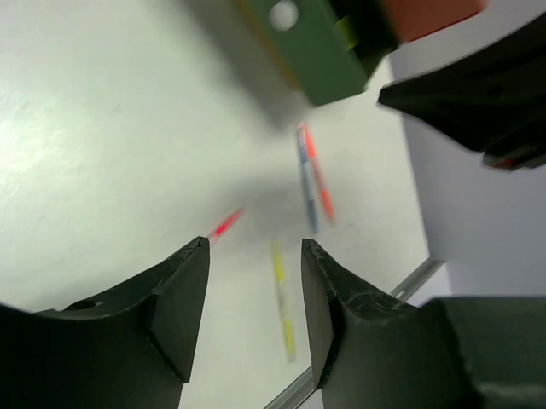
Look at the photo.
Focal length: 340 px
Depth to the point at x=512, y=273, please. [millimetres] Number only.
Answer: 621
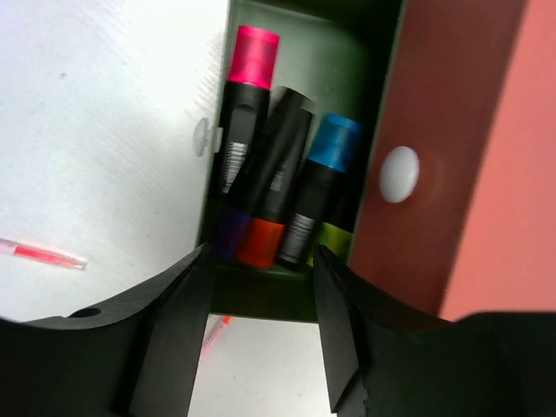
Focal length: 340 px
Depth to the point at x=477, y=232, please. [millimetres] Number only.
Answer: 99
